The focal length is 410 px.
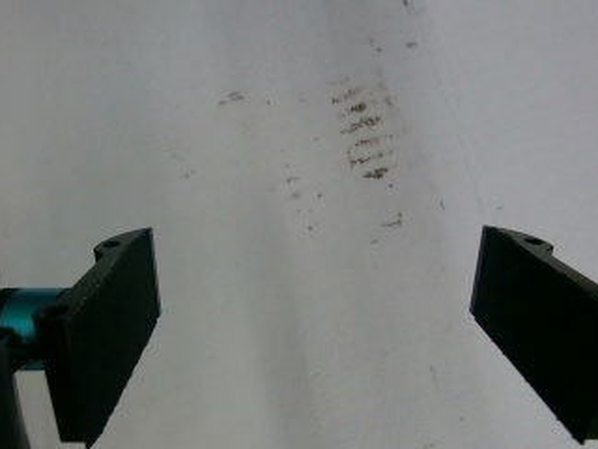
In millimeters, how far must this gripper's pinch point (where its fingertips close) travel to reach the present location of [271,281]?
142

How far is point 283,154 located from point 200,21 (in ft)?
0.348

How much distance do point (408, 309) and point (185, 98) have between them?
0.195 meters

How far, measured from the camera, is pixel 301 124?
26.6 centimetres

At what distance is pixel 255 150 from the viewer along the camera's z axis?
0.260 metres

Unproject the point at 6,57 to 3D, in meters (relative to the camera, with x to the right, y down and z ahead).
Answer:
(-0.188, -0.108, 0.247)

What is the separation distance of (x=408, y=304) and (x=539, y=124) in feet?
0.510

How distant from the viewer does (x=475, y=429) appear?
25.5cm

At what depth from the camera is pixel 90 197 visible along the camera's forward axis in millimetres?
242

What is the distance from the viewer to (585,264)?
0.279m

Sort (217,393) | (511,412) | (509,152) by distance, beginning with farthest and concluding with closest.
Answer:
(509,152) → (511,412) → (217,393)

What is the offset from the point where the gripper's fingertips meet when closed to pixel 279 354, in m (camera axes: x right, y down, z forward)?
(-0.013, 0.072, 0.132)

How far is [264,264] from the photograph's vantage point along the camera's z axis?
0.251m

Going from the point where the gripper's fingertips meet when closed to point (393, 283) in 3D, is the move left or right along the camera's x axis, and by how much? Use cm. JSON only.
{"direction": "right", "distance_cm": 5.8}

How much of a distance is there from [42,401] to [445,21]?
0.356 metres

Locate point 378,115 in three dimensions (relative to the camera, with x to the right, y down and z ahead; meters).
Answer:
(0.052, -0.073, 0.274)

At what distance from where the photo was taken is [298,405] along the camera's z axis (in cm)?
24.3

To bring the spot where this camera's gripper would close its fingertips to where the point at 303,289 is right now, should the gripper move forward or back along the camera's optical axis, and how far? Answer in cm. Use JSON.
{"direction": "forward", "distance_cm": 14.0}

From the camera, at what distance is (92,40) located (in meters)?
0.255

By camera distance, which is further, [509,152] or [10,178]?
[509,152]

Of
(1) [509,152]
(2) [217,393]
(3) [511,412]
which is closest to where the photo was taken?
(2) [217,393]

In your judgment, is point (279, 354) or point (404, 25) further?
point (404, 25)

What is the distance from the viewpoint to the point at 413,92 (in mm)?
279

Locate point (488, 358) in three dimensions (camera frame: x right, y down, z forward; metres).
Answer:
(0.118, 0.084, 0.262)

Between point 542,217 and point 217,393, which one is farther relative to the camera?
point 542,217

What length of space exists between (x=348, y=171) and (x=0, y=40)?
24.0 cm

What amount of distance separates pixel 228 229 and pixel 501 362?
19.0 centimetres
